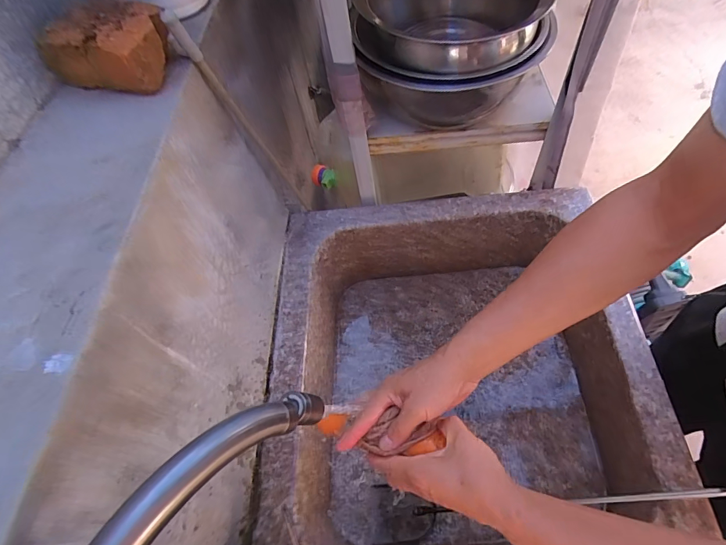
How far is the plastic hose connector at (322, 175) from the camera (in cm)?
77.8
